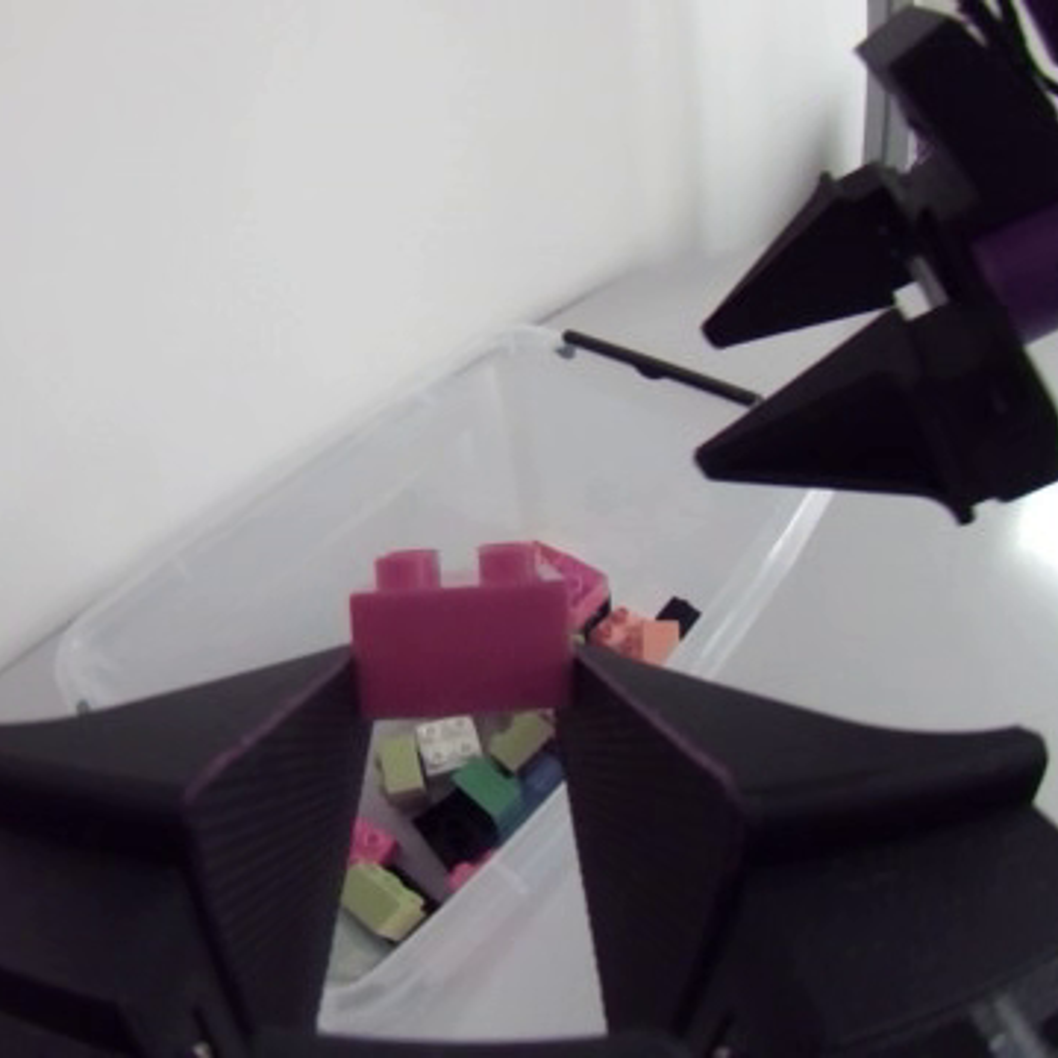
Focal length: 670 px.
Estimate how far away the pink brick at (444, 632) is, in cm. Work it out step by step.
Actual span ≈ 3.2 cm
Edges: (352, 640), (566, 622)
Span in the image = sqrt((566 - 352)^2 + (640 - 622)^2) = 215 px
Distance = focal length * actual span / span in the image = 670 * 3.2 / 215 = 10.0 cm
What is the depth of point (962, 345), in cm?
12.9
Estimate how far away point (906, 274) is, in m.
0.200
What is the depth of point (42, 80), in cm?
30.7
